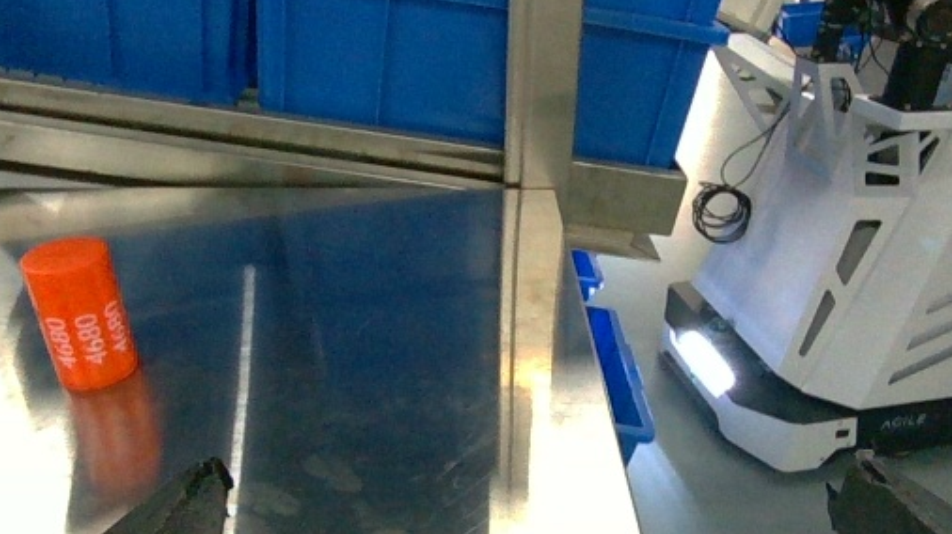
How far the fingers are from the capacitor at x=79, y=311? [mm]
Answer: 400mm
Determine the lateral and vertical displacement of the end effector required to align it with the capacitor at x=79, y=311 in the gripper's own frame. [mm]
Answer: 228mm to the left, then 146mm down
